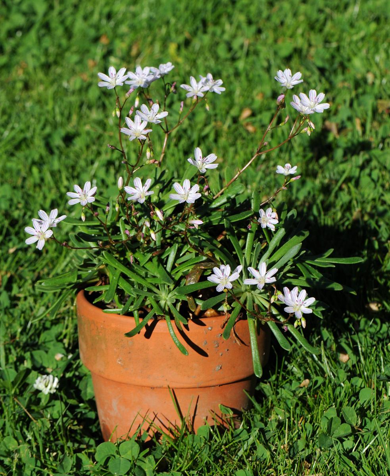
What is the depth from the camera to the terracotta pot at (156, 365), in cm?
132.3
